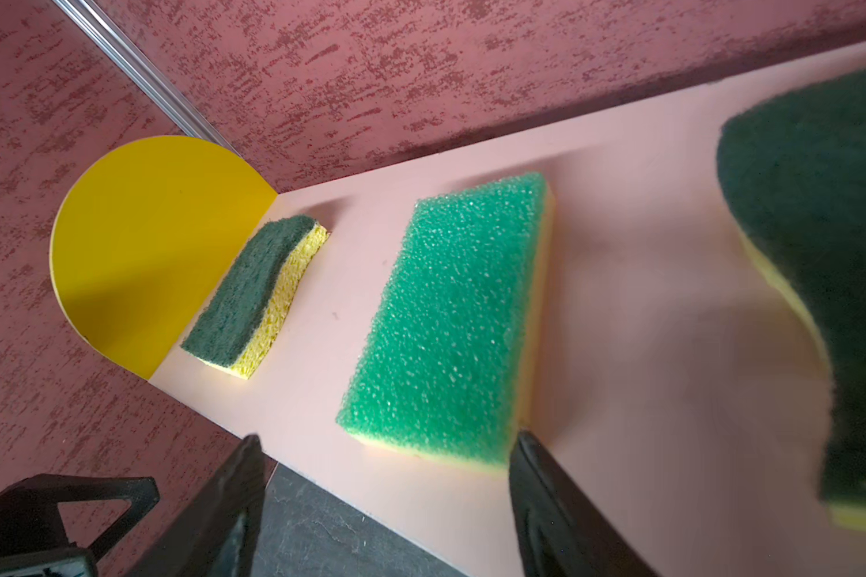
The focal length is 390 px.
Scanning the photo from top to bottom, which of the bright green sponge seen at [439, 386] or the dark green sponge seen at [831, 156] would you reach last? Answer in JSON. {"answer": "the bright green sponge"}
If the dark green sponge seen at [831, 156] tows the bright green sponge seen at [439, 386] behind it, which way is the pair heading in the image, left or right? Answer in JSON. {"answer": "right"}
If objects in the photo were listed from top to bottom, which of the dark green sponge seen at [831, 156] or the bright green sponge seen at [439, 386] would come later? Answer in JSON. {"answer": "the bright green sponge"}
